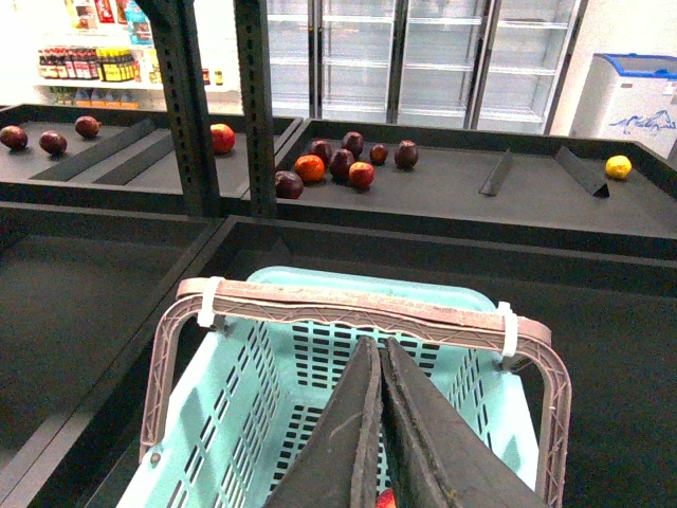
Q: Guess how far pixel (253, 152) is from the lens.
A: The camera is 85.2cm from pixel (253, 152).
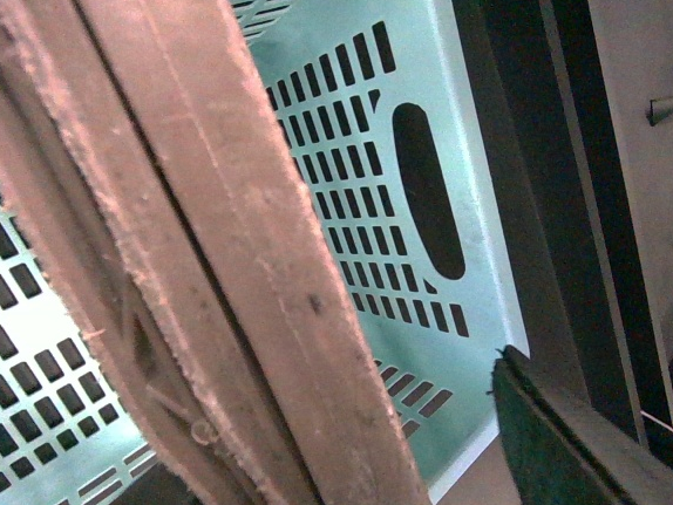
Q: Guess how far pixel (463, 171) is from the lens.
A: The camera is 24.3cm from pixel (463, 171).
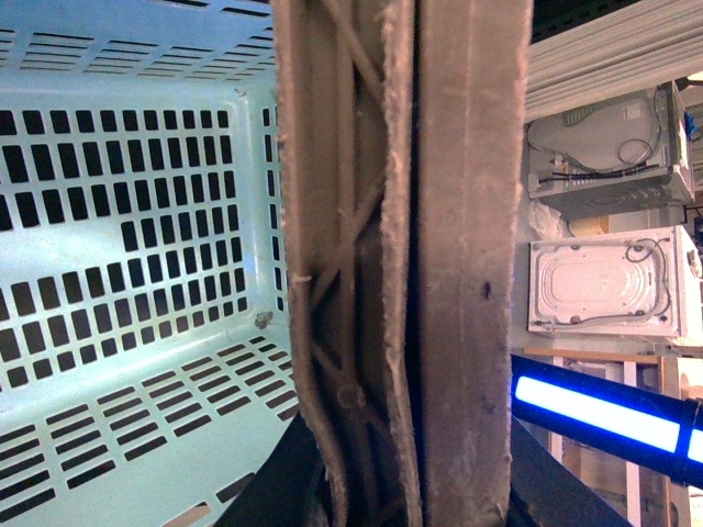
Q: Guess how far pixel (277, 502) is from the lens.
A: The camera is 6.4cm from pixel (277, 502).
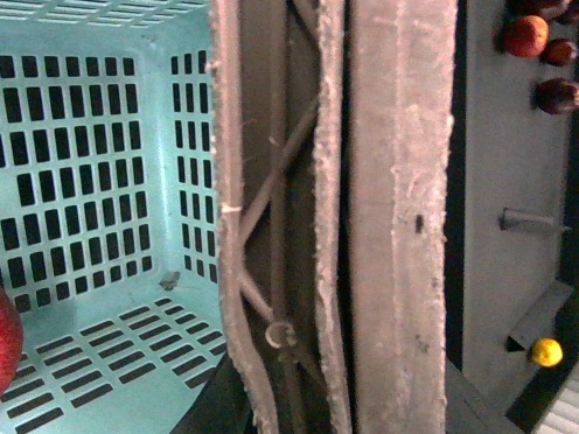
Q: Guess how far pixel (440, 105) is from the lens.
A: The camera is 6.6cm from pixel (440, 105).
